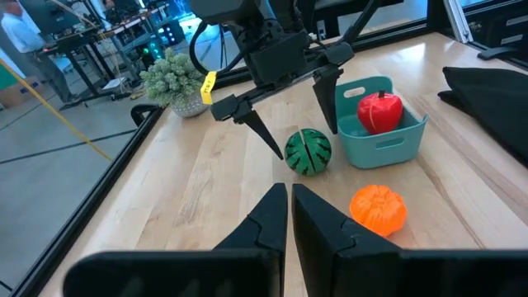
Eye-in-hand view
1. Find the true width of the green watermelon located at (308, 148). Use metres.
0.059
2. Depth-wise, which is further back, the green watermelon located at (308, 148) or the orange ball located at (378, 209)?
green watermelon
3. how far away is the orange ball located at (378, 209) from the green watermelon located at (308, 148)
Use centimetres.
11.6
